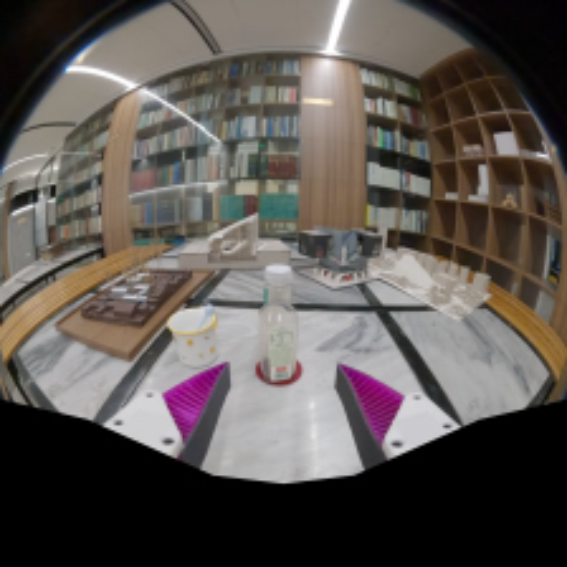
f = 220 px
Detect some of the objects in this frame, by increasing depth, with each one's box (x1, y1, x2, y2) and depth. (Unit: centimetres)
clear glass bottle: [258, 263, 299, 382], 32.7 cm
white paper cup: [167, 306, 218, 367], 38.1 cm
brown architectural model: [81, 271, 192, 327], 55.4 cm
white architectural model: [367, 248, 491, 321], 84.3 cm
white architectural model: [180, 213, 291, 268], 104.3 cm
wooden bookshelf: [359, 66, 430, 251], 200.0 cm
wooden bookshelf: [129, 53, 301, 240], 210.6 cm

